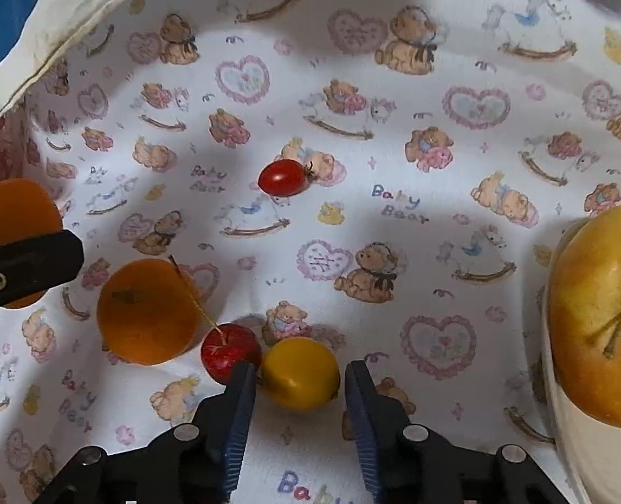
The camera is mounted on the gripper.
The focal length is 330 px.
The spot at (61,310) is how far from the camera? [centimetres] 16.7 centimetres
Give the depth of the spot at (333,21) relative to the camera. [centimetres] 13.5 centimetres
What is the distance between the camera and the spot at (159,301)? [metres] 0.125 metres
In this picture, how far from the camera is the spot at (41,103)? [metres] 0.218 metres
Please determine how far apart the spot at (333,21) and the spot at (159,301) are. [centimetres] 15.3 centimetres
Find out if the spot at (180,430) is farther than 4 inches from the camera No
